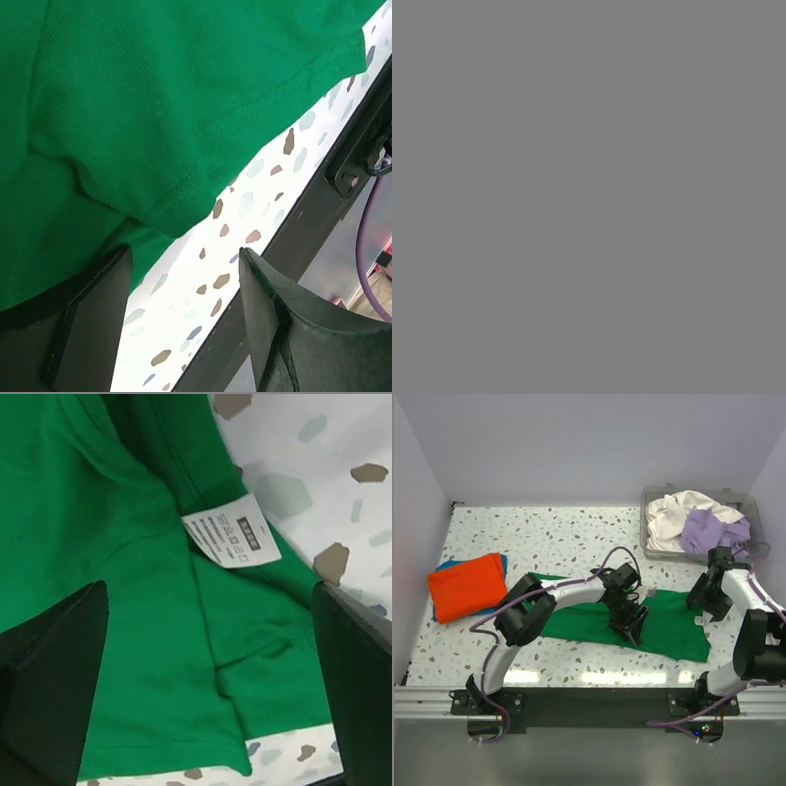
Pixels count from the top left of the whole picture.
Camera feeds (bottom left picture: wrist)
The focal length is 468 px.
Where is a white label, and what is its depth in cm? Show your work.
Pixel: (231, 530)
Edges: (200, 549), (267, 525)
Size in the image = √((267 - 200)² + (549 - 525)²) = 71 px
Actual size ≈ 2.9 cm
Distance from the camera = focal length × actual size / size in the image = 468 × 2.9 / 71 = 19.1 cm
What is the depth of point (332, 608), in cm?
12.7
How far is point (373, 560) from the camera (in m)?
0.197
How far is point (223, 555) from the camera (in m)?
0.190
